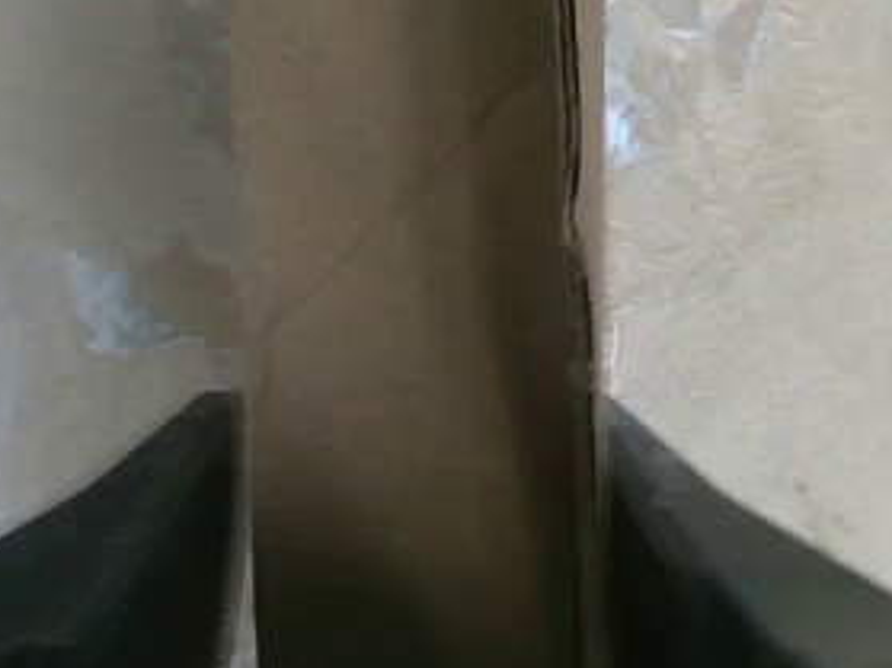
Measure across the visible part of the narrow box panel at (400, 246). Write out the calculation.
Physical size ≈ 2.8 cm
Endpoints: (245, 252), (561, 240)
Size in pixels = √((561 - 245)² + (252 - 240)²) = 316 px
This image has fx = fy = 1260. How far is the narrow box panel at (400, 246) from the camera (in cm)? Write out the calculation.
Depth = focal length × physical size / size in pixels = 1260 × 2.8 / 316 = 11.2 cm
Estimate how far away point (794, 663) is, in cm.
7.0
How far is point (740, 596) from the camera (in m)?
0.085
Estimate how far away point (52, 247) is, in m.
0.231
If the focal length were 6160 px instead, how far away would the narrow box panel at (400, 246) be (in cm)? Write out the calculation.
Depth = focal length × physical size / size in pixels = 6160 × 2.8 / 316 = 54.6 cm
